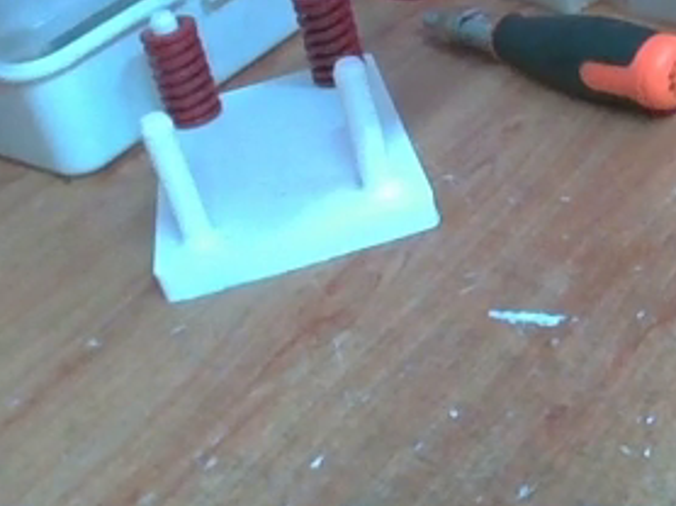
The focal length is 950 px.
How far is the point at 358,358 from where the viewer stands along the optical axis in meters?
0.35

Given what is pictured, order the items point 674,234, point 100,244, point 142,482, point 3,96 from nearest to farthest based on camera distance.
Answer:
point 142,482 → point 674,234 → point 100,244 → point 3,96

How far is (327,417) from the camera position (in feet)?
1.07

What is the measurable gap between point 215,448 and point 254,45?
31.1cm

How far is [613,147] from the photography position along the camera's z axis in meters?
0.41

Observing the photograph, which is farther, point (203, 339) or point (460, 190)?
point (460, 190)

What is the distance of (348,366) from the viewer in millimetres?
345

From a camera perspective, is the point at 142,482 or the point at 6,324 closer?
the point at 142,482

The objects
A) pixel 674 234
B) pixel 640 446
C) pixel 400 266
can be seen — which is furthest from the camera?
pixel 400 266

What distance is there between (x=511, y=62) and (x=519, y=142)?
0.07 meters

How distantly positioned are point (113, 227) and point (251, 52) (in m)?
0.16

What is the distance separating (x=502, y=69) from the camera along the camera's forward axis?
499 mm

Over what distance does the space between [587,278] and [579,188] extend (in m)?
0.06

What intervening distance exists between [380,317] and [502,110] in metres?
0.15

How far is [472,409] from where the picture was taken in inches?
12.31

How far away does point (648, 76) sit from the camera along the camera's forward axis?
40.1 centimetres

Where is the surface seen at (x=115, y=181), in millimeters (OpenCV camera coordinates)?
(-117, -38, 501)

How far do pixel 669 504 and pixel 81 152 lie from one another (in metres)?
0.35

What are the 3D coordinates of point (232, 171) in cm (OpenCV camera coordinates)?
(-5.0, -3.9, 44.8)

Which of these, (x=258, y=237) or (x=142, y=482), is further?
(x=258, y=237)

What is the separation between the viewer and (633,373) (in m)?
0.31

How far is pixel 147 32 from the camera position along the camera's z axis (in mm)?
474

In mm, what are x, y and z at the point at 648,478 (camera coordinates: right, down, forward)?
(89, 64, 275)
